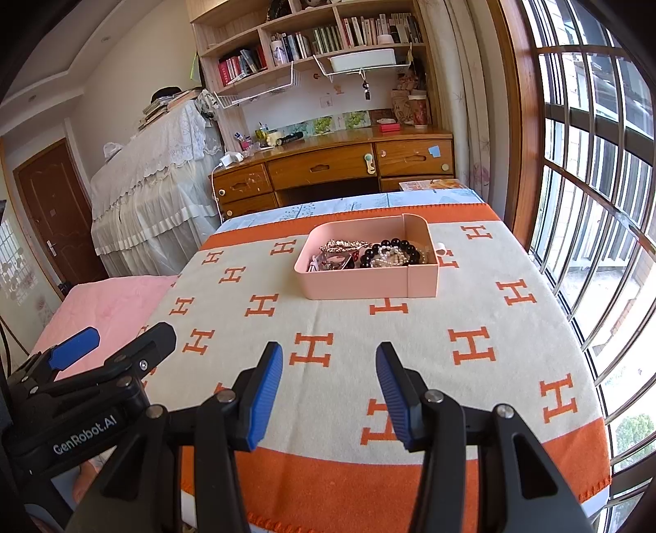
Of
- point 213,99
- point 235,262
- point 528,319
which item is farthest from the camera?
point 213,99

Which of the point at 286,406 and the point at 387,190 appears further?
the point at 387,190

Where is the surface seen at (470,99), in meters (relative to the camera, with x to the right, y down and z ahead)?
(0.547, -0.712, 0.661)

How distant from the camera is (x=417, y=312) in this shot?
0.28 m

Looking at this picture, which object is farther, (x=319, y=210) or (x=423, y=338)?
(x=319, y=210)

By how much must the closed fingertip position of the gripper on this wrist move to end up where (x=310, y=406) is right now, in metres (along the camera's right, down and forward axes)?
(-0.018, 0.082, 0.091)

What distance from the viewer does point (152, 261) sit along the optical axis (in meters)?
1.42

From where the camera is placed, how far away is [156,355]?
4.29 inches

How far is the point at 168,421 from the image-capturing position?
6.2 centimetres

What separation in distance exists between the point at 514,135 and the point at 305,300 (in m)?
0.85

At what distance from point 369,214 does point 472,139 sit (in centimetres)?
72.1

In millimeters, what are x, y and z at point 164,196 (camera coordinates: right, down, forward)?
(-929, -490, 1135)

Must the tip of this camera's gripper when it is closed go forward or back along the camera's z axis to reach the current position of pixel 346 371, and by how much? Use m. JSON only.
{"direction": "forward", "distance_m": 0.114}

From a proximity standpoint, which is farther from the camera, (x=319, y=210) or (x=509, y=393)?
(x=319, y=210)

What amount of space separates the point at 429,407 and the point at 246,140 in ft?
5.42

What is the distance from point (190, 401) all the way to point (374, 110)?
5.216 feet

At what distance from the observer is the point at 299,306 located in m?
0.33

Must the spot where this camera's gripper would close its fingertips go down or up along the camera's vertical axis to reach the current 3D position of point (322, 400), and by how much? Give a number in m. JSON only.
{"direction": "down", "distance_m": 0.077}

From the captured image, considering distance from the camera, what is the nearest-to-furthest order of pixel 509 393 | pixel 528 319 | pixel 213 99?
pixel 509 393
pixel 528 319
pixel 213 99

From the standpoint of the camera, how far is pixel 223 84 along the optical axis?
106.4 centimetres

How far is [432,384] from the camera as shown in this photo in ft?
0.69

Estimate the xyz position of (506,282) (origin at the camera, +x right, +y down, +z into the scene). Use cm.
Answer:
(23.8, -0.1, 27.5)

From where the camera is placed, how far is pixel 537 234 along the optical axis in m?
0.70

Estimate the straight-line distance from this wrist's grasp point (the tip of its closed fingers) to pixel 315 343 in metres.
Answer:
0.15

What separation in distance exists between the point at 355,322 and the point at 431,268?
0.11 meters

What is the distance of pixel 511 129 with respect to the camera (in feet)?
1.83
